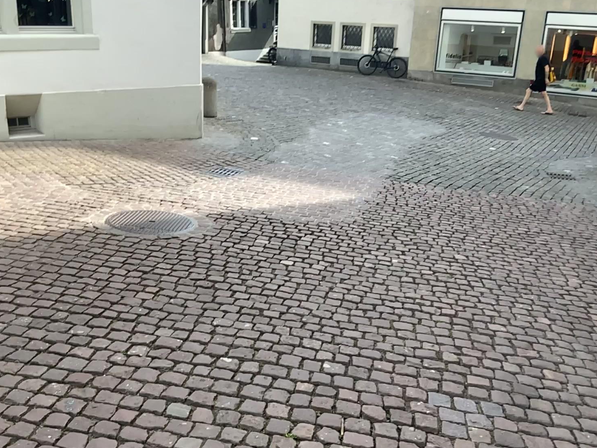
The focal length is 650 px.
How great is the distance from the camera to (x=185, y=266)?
4117mm

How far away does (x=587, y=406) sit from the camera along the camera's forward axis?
2.92 m

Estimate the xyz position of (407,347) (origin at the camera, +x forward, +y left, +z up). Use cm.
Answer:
(327, -55, -62)

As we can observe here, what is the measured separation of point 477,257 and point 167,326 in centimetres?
268

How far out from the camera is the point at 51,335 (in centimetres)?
298

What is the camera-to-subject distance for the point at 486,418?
8.90ft

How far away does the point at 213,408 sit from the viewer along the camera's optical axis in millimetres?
2553

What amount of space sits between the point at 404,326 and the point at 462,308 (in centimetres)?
54

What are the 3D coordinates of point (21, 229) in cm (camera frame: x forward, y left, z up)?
(456, 200, -4)

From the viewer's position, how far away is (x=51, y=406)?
7.95 feet

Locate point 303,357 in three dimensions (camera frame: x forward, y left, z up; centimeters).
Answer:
(306, -3, -63)

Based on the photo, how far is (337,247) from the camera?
4826 mm

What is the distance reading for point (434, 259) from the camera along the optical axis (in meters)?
4.77

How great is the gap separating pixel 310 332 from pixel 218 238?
1.64 metres

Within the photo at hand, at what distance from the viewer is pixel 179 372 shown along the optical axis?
2.80 m
